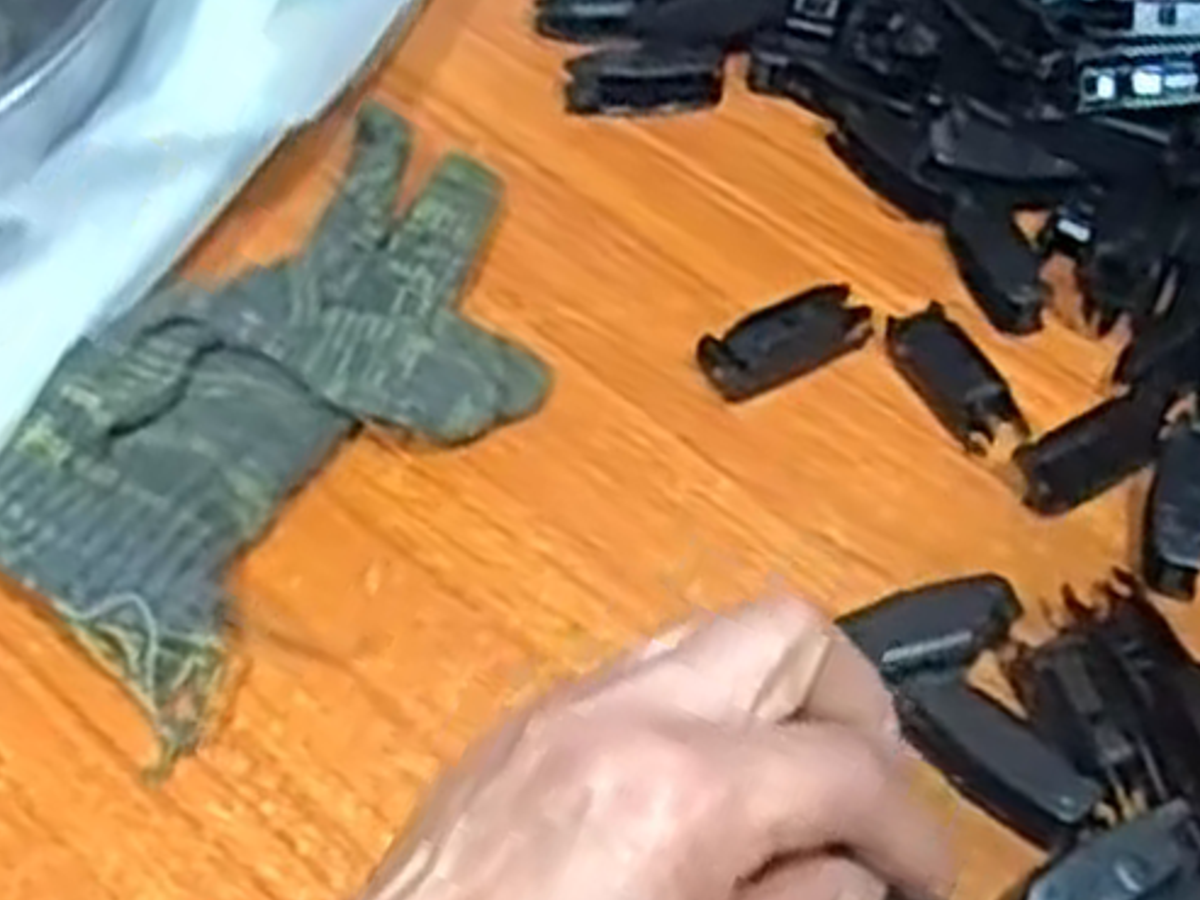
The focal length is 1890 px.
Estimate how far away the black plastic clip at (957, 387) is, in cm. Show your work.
Edge pixels: (915, 311), (1020, 439)
Actual size: about 4.5 cm
Apparent size = sqrt((1020 - 915)^2 + (439 - 311)^2) = 166 px
Distance from the camera = focal length * actual size / apparent size = 1890 * 4.5 / 166 = 51.2 cm
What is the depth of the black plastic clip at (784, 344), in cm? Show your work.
Edge pixels: (710, 383), (867, 305)
Actual size: about 4.8 cm
Apparent size = sqrt((867 - 710)^2 + (383 - 305)^2) = 175 px
Distance from the camera = focal length * actual size / apparent size = 1890 * 4.8 / 175 = 51.8 cm
